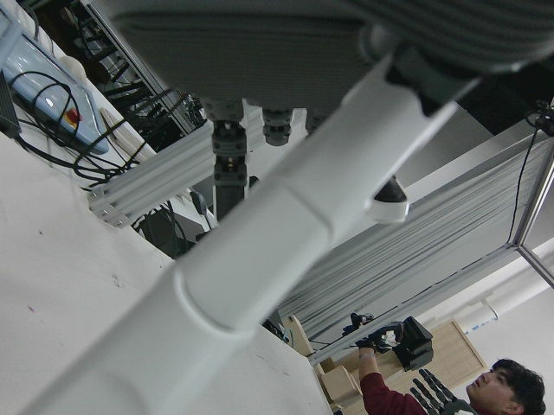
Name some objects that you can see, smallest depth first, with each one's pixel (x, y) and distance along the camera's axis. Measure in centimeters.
black electronic device: [9, 125]; 52.5 cm
aluminum profile beam: [120, 201]; 56.2 cm
light blue plastic tray: [19, 53]; 70.0 cm

